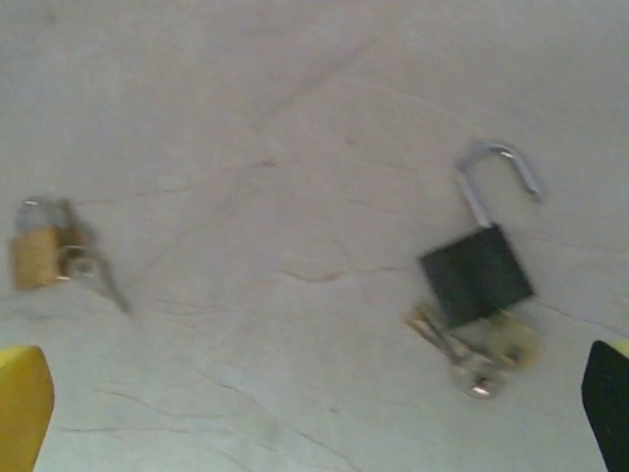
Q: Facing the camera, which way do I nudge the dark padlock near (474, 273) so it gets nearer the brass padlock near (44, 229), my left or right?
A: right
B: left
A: A
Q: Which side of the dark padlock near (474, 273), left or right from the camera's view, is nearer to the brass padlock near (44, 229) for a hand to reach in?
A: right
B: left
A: B
